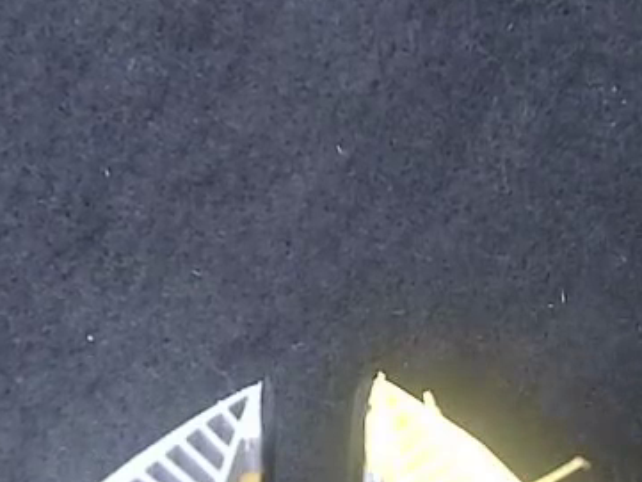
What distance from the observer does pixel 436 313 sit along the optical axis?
0.149 metres

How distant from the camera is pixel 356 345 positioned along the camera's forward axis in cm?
14.8

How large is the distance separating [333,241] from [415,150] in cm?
2.3

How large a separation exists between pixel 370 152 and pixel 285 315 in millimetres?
35

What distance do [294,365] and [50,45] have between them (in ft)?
0.250

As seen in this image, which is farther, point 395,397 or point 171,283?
point 171,283

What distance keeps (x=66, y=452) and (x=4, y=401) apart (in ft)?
0.049

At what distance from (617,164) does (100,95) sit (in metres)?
0.098

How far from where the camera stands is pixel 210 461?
0.377 feet

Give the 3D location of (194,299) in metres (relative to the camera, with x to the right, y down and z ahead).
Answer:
(-0.023, 0.011, 0.151)

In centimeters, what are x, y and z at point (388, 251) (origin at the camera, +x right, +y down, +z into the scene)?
(1.3, 0.2, 15.1)

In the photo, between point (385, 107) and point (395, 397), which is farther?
point (385, 107)

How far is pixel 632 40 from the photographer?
0.155 meters

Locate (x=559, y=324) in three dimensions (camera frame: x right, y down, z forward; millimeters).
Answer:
(44, 15, 148)

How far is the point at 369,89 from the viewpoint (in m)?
0.155

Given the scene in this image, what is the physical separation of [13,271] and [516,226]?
9.4 cm

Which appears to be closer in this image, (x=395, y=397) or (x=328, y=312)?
(x=395, y=397)

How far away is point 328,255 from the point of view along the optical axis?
5.94 inches

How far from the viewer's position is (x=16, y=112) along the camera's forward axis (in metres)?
0.157

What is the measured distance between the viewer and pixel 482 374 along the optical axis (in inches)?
5.79

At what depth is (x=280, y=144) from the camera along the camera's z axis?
6.08 inches
